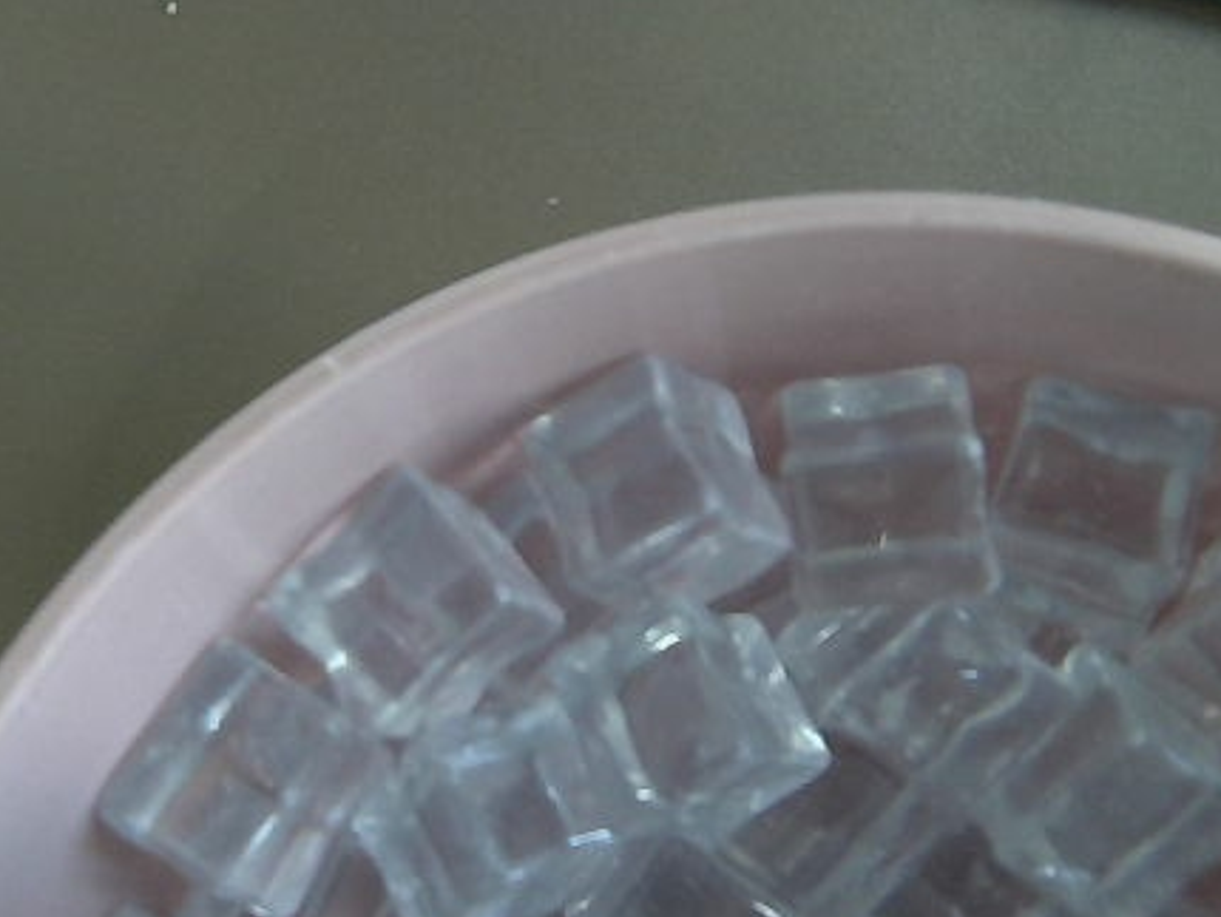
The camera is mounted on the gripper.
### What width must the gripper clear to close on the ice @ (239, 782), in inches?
Around 1.1 in across.

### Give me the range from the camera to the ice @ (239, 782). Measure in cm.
Roughly 16.9 cm from the viewpoint.

